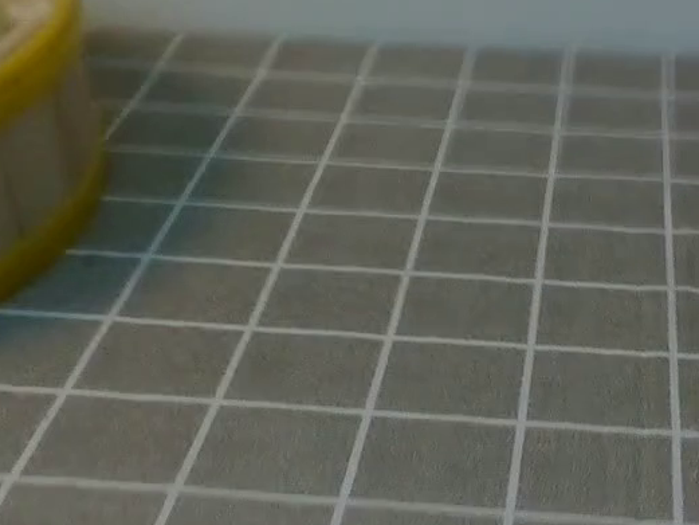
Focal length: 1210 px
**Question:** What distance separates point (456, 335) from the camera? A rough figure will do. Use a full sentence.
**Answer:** The range from the camera to point (456, 335) is 42 cm.

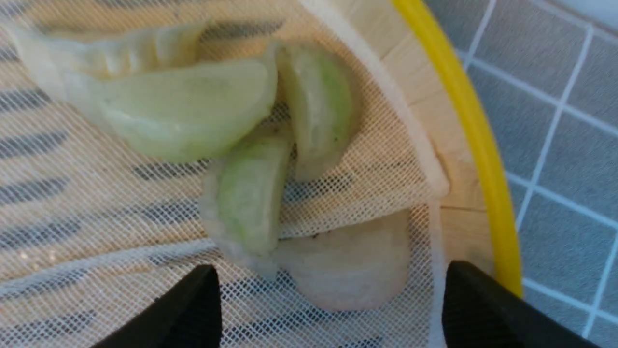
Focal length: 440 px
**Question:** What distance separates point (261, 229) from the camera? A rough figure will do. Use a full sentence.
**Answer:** The range from the camera to point (261, 229) is 13 cm.

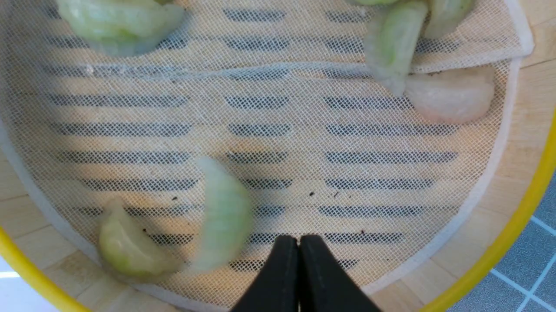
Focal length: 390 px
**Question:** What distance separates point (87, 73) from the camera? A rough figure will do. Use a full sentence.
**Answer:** The range from the camera to point (87, 73) is 19 cm.

